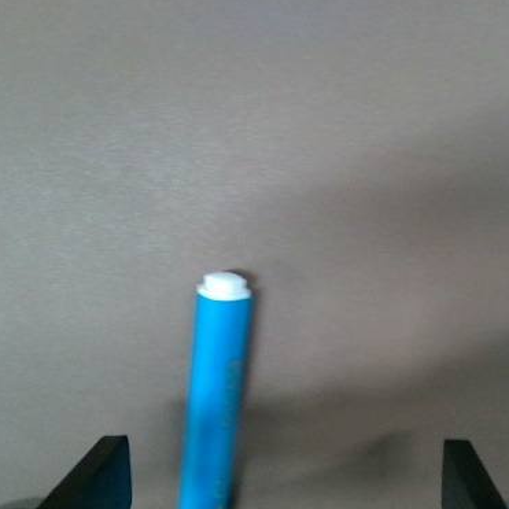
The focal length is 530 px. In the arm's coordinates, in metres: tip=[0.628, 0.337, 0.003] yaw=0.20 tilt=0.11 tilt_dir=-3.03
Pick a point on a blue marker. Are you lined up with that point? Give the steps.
Blue marker: at (216, 428)
Spot straight below the gripper: (297, 436)
Error right in the picture ≈ -0.025 m
Error up in the picture ≈ 0.005 m
Picture right, in the arm's axes = (cos(yaw), sin(yaw)) = (cos(0.20), sin(0.20)) = (0.980, 0.199)
Picture up, in the arm's axes = (-sin(yaw), cos(yaw)) = (-0.199, 0.980)
Move = error right × picture right + error up × picture up = -0.025 × (0.980, 0.199) + 0.005 × (-0.199, 0.980) = (-0.025, 0.000) m
Goal = tip + move = (0.628, 0.337) + (-0.025, 0.000) = (0.603, 0.337) m
Length of the move = √((-0.025)² + 0.000²) = 0.025 m
Lined up (within 0.02 m)? 0.025 ≥ 0.02, so no
